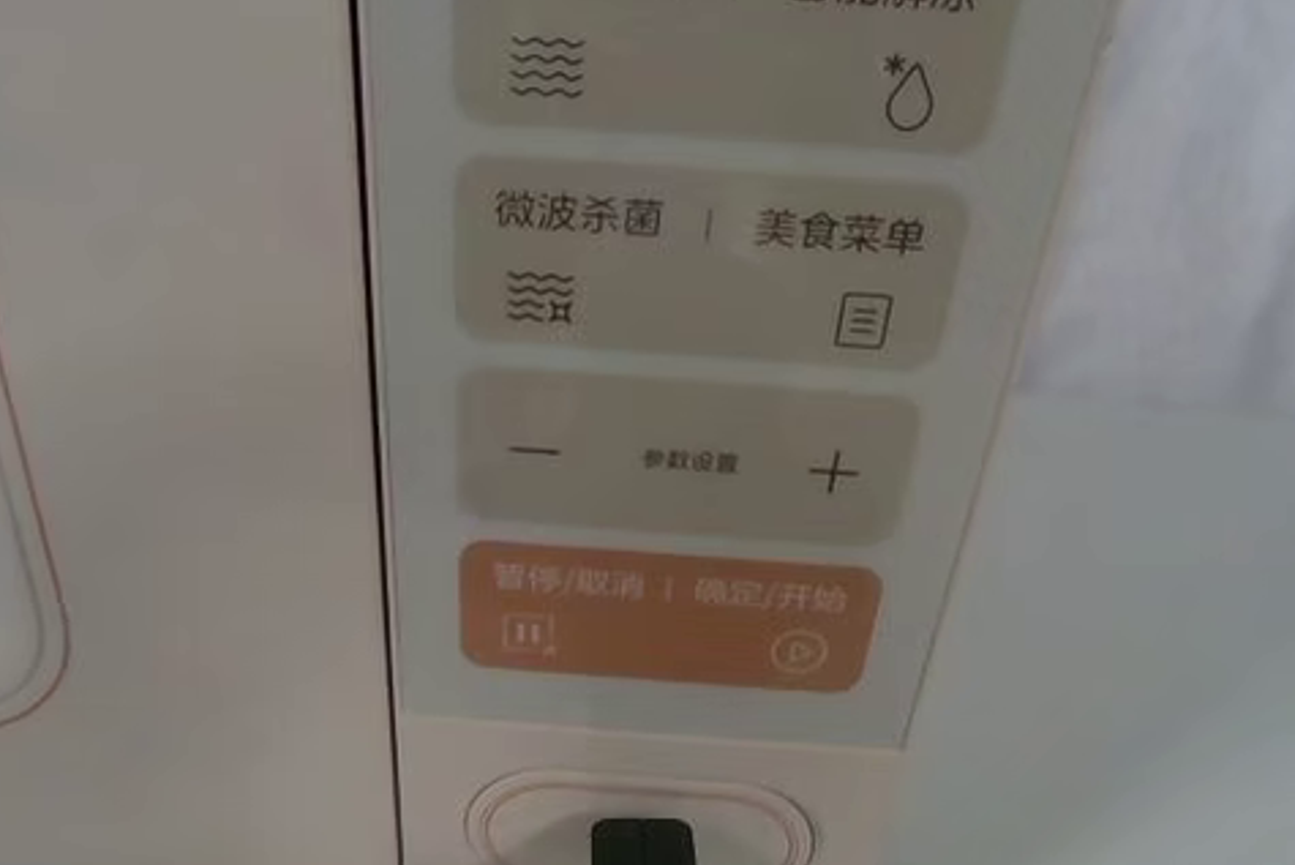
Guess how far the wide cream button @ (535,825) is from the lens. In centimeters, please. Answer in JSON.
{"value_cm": 17.8}
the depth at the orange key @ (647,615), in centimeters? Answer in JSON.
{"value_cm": 15.3}
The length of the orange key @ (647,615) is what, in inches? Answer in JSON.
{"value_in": 2.3}
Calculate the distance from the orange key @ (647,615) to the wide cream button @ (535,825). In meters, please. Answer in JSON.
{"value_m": 0.049}
